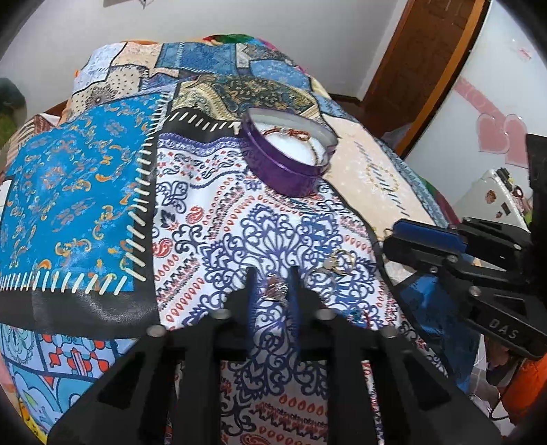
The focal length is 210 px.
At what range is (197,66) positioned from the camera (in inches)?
19.01

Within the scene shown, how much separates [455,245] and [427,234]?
0.88 inches

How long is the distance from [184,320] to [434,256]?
0.15m

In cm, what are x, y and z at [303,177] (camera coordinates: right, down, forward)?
(2.4, -3.5, 16.3)

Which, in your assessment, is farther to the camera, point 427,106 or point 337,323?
point 427,106

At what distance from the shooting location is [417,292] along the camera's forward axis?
13.3 centimetres

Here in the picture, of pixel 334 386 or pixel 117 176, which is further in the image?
pixel 117 176

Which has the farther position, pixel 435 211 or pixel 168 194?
pixel 435 211

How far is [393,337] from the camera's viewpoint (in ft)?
0.20

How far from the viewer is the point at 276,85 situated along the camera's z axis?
0.976 feet

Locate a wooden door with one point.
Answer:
(422, 56)

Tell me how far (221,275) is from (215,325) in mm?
61

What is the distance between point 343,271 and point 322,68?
1.96 metres

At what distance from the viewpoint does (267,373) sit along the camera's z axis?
9.1cm

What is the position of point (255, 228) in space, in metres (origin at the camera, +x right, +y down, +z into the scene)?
(-0.012, 0.004, 0.144)

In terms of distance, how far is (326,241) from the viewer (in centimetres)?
15.3

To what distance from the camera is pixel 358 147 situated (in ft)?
0.94

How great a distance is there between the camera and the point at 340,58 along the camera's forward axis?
141.0 cm
